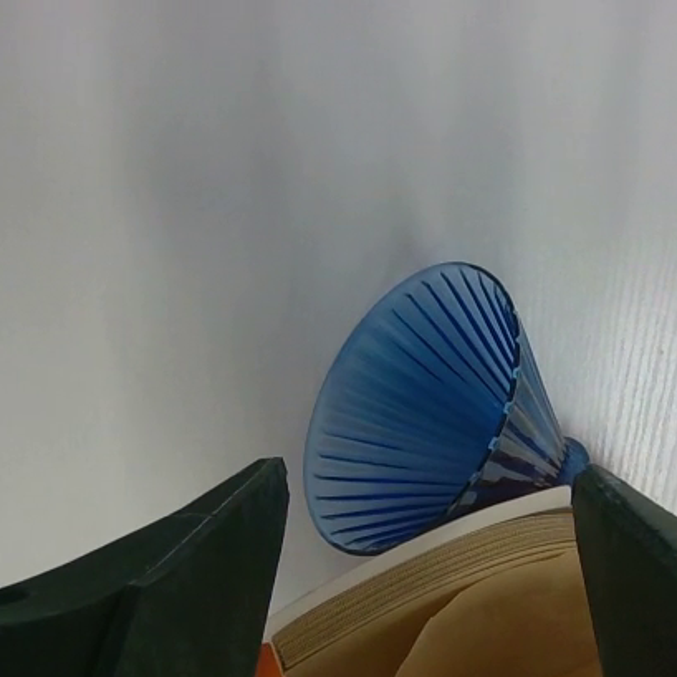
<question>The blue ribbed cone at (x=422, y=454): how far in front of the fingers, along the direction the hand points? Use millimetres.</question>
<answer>55 millimetres.</answer>
